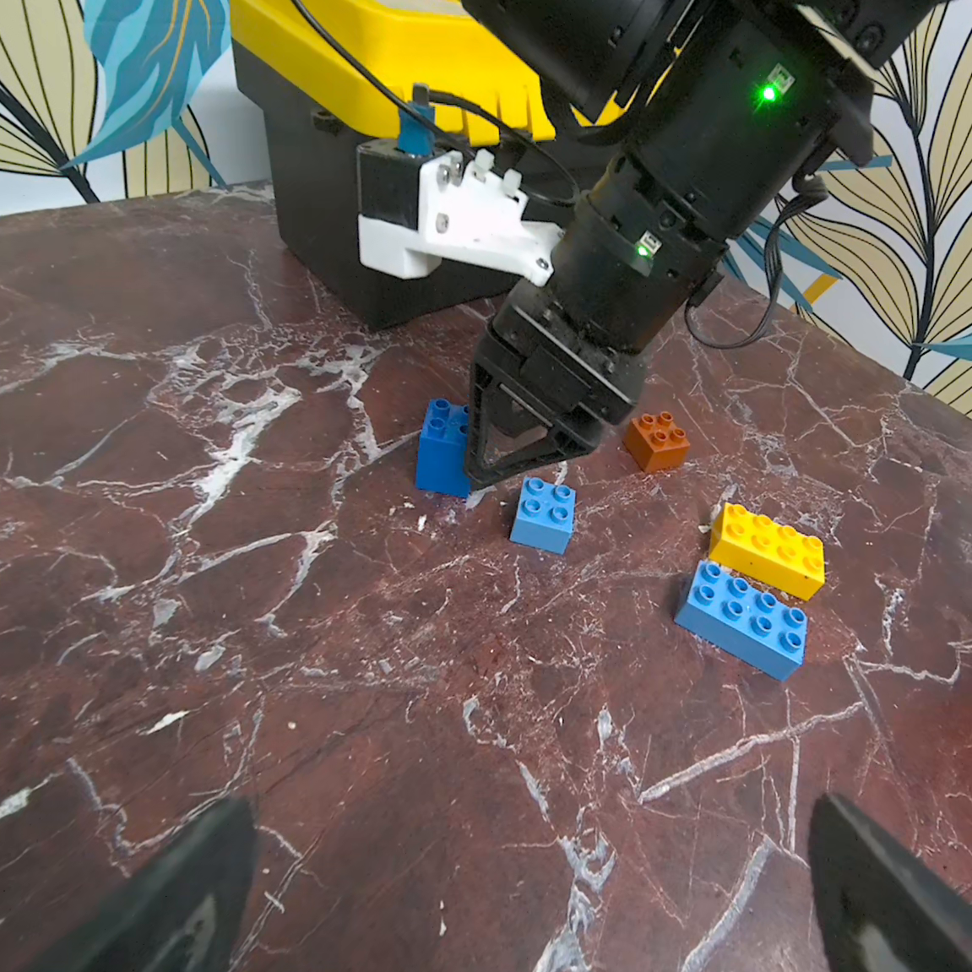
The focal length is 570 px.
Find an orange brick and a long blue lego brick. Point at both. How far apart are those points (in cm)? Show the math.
Orange brick: at (654, 440), depth ≈ 38.1 cm
Long blue lego brick: at (733, 616), depth ≈ 29.9 cm
Gap across the image ≈ 9.6 cm
Depth gap = 38.1 − 29.9 = 8.2 cm
Distance = √(gap across the image² + depth gap²) = √(9.6² + 8.2²) = 12.6 cm
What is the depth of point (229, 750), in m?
0.226
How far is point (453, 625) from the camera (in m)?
0.283
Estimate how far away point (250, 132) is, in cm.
54.8
